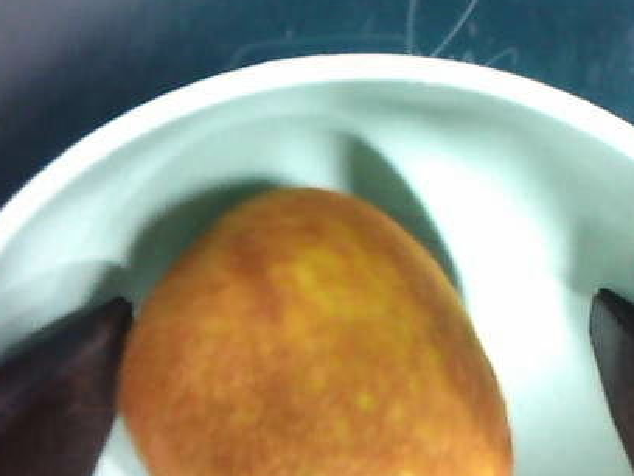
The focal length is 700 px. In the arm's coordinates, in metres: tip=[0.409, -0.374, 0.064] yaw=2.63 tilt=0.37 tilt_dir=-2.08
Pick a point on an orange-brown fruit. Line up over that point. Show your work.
Orange-brown fruit: pixel (316, 361)
Where the gripper would land: (371, 313)
Offset right in the picture ≈ -0.008 m
Offset up in the picture ≈ -0.002 m
Picture right, in the arm's axes = (cos(yaw), sin(yaw)) = (cos(2.63), sin(2.63)) = (-0.872, 0.490)
Picture up, in the arm's axes = (-sin(yaw), cos(yaw)) = (-0.490, -0.872)
Move = offset right · picture right + offset up · picture up = -0.008 · (-0.872, 0.490) + (-0.002) · (-0.490, -0.872) = (0.008, -0.002) m
New position = tip + move = (0.409, -0.374) + (0.008, -0.002) = (0.417, -0.376) m
Length of the move = √(0.008² + (-0.002)²) = 0.008 m
Already lined up (within 0.02 m)? 0.008 < 0.02, so yes
